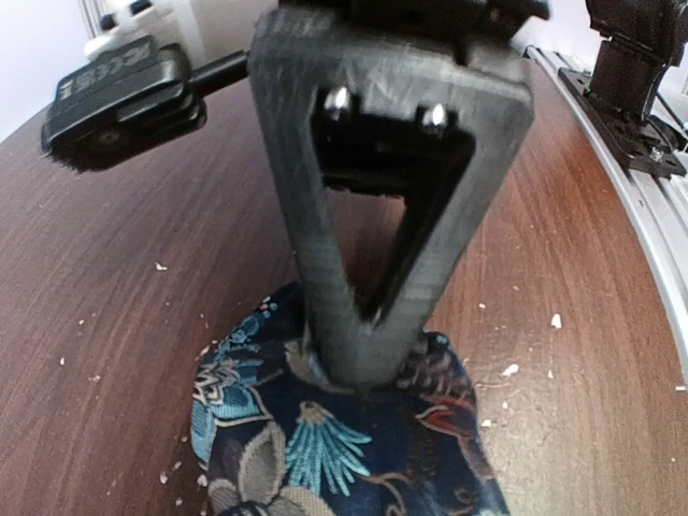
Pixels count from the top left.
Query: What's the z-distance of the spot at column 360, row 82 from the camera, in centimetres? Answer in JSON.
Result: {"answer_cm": 6.5}
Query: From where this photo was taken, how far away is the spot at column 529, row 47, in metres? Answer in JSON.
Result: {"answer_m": 0.397}
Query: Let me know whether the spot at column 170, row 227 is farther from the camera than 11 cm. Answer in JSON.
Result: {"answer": true}
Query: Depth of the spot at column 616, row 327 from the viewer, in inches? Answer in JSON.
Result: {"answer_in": 5.0}
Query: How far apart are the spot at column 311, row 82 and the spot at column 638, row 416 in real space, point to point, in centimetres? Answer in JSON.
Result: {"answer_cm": 15.5}
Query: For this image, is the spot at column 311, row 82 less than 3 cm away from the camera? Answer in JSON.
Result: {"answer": false}
